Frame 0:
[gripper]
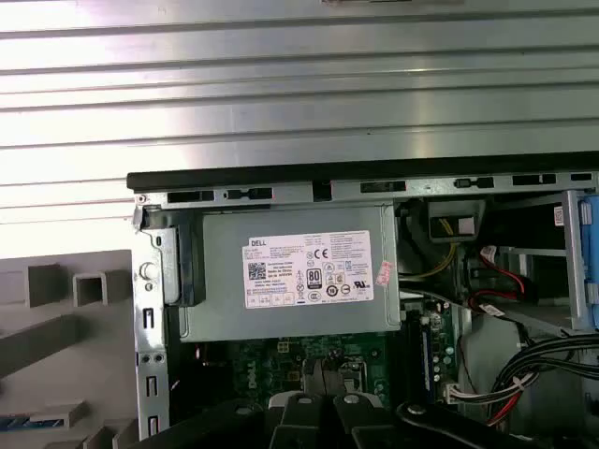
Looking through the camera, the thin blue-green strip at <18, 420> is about 35 cm away.
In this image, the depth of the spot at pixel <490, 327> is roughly 38 cm.
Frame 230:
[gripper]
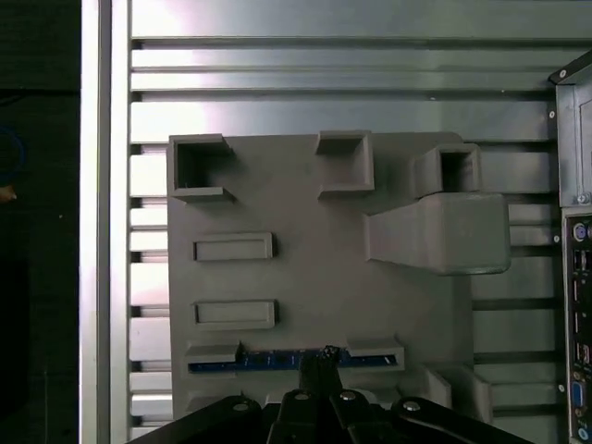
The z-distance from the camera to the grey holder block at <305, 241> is 26 cm.
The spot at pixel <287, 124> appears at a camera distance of 27 cm.
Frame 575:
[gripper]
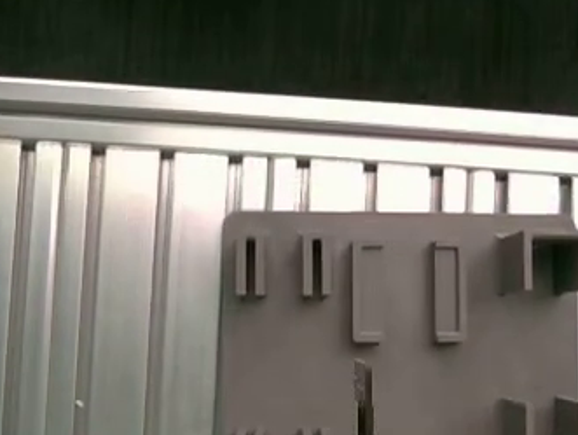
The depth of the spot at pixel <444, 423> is 38 cm.
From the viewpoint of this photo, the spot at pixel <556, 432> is 38 cm away.
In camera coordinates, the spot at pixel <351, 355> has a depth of 39 cm.
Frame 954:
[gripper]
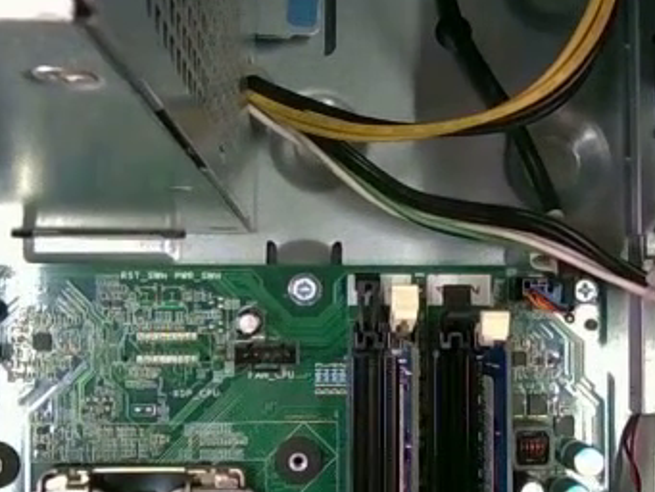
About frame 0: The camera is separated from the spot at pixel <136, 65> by 38 cm.
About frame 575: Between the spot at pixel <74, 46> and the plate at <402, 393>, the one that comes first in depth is the plate at <402, 393>.
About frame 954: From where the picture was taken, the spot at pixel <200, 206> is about 15 cm away.
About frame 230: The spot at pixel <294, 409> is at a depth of 11 cm.
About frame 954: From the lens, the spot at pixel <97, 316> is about 19 cm away.
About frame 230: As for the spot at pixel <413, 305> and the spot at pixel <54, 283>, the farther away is the spot at pixel <54, 283>.
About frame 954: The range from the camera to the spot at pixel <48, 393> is 19 cm.
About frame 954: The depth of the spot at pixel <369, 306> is 19 cm.
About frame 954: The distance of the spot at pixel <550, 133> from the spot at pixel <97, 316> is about 13 cm.
